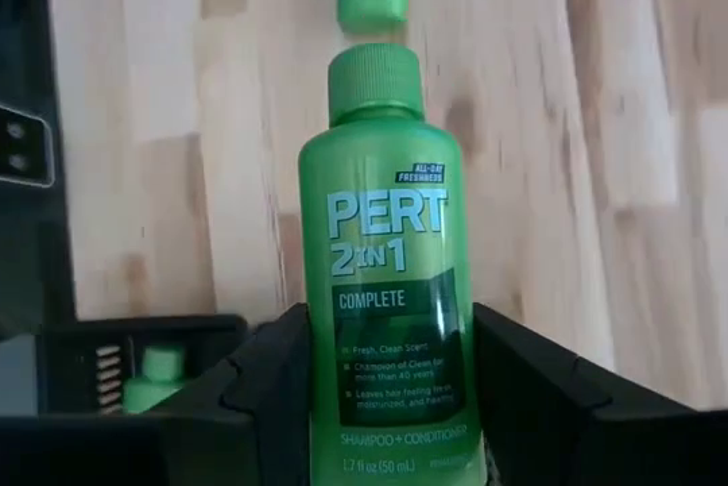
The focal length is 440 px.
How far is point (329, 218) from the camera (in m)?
0.09
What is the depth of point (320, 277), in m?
0.09
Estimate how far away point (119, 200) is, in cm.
26.9
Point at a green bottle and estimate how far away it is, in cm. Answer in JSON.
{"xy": [395, 431], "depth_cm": 8.2}
